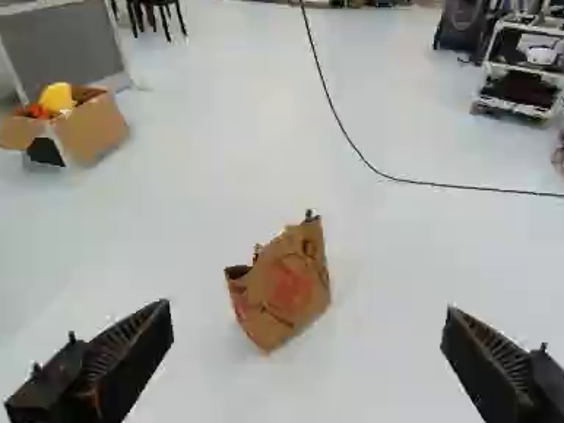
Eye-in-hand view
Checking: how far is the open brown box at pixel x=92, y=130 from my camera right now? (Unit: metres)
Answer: 1.90 metres
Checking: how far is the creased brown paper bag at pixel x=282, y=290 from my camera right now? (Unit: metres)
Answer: 1.08 metres
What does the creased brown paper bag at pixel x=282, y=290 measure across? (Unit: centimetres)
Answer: 35 centimetres
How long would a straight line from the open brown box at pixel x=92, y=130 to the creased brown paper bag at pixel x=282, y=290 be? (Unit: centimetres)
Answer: 154 centimetres
